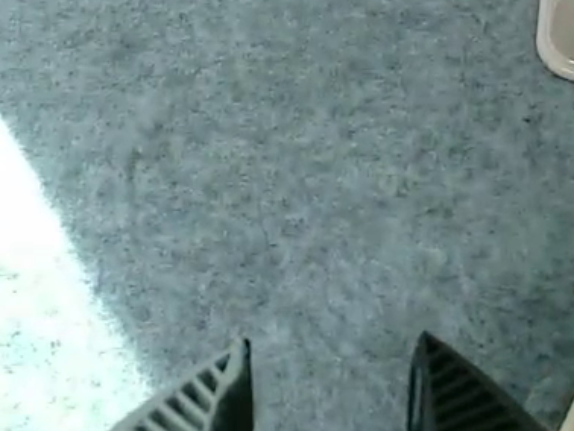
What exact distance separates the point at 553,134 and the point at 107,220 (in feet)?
0.525

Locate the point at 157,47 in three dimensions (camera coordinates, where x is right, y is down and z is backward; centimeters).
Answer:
(-5.0, -6.5, -27.4)

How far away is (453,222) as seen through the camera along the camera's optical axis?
229mm

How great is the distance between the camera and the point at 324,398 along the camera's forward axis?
21.1cm

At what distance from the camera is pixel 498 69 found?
24.7 centimetres

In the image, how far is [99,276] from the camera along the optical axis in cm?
24.0

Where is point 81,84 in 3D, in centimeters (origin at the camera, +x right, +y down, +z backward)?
(-7.9, -5.0, -27.3)

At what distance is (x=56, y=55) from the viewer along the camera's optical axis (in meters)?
0.279

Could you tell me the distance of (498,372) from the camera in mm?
206

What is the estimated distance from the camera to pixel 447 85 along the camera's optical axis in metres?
0.247

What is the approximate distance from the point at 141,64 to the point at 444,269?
141 mm

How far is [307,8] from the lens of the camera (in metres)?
0.269

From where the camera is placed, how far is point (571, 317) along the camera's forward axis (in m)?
0.211

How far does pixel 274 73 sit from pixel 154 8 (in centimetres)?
5.9

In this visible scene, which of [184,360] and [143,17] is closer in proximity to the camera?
[184,360]

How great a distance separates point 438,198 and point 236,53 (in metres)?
0.097

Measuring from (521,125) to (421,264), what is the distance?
6.3 cm

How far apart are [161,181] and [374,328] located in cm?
9.4

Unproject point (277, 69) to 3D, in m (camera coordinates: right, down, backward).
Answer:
(-0.004, -0.055, -0.262)
